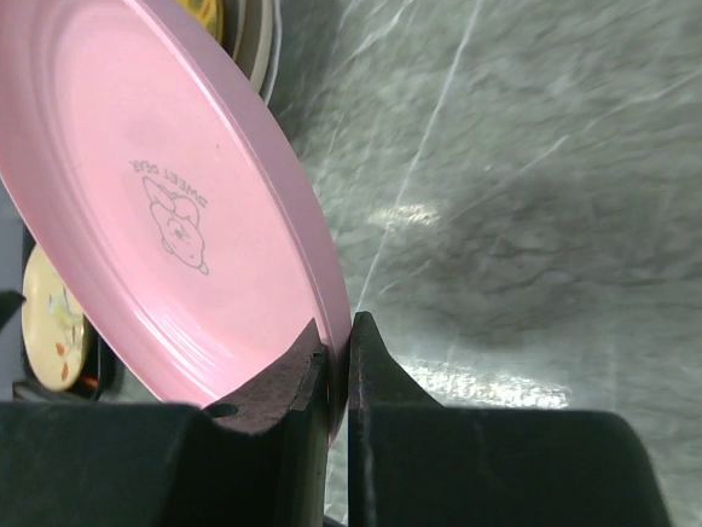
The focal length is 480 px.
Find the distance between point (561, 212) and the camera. 25 centimeters
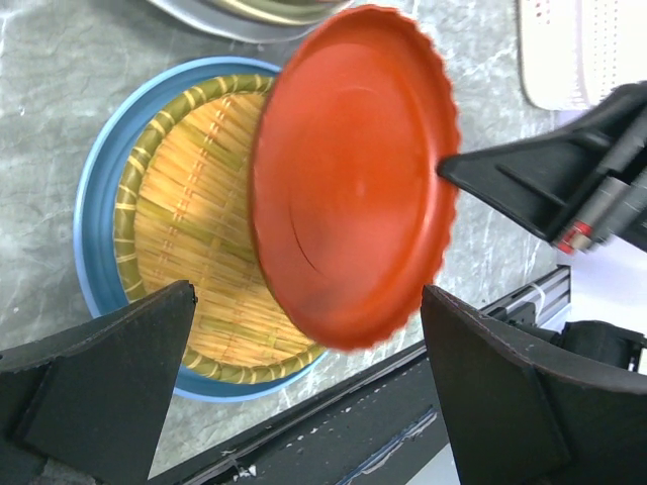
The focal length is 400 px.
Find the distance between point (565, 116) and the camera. 66 centimeters
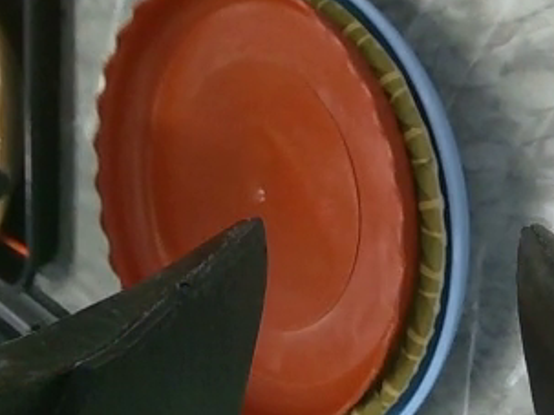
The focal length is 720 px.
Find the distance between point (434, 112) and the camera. 22 centimeters
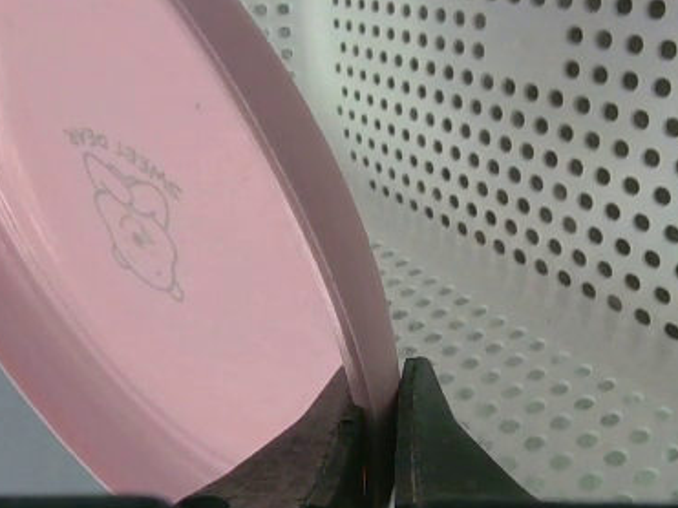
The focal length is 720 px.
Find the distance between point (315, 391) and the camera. 16 centimeters
